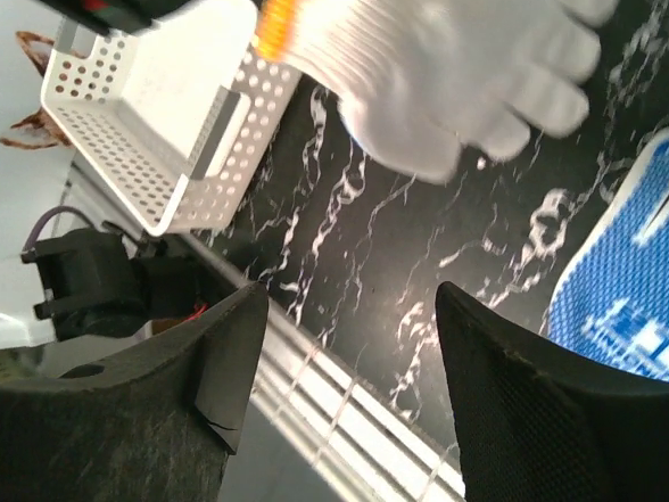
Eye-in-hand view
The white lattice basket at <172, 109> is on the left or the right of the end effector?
left
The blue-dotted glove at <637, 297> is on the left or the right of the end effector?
right
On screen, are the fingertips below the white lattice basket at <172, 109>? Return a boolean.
true
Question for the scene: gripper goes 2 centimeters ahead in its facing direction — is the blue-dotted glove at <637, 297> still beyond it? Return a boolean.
true
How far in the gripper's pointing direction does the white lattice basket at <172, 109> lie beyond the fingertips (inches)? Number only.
14.0
